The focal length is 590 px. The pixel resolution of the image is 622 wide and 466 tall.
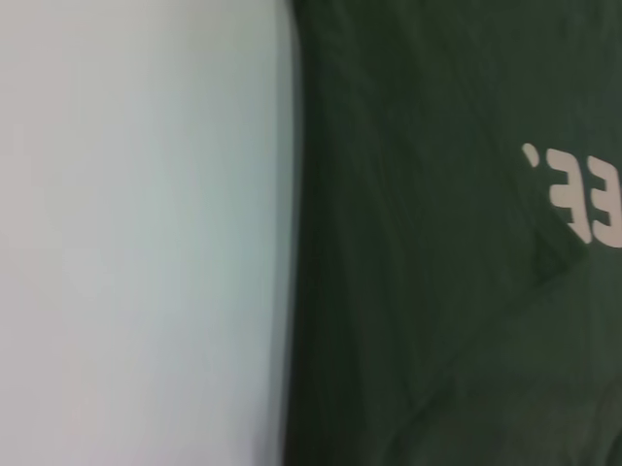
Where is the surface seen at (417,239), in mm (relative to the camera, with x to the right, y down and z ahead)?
(48, 1, 253)

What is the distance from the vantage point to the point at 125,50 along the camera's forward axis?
19.7 centimetres

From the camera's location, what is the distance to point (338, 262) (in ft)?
0.75

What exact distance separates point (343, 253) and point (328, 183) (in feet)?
0.09

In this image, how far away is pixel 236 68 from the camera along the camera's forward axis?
22.1cm

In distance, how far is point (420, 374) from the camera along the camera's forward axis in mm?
240

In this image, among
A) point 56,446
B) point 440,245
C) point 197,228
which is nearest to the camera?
point 56,446

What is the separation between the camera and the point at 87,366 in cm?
17.2

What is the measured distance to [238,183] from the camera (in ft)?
0.70

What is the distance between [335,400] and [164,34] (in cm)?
14.4

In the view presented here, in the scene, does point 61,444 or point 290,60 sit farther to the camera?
point 290,60

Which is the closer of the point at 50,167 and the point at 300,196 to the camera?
the point at 50,167

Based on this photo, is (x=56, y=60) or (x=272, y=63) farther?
(x=272, y=63)

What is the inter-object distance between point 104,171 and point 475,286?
168 mm

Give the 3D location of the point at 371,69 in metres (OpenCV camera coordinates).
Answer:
(0.029, -0.072, 0.257)

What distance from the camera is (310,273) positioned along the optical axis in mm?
223

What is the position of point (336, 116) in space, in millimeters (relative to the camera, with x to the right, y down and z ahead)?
(13, -49, 241)

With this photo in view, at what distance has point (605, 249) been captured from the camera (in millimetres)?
342

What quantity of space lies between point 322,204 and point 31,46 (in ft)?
0.37

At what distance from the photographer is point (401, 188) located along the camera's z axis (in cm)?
25.3

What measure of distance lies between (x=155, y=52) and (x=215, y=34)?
0.03 meters

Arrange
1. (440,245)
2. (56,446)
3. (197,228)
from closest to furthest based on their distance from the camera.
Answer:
(56,446) → (197,228) → (440,245)
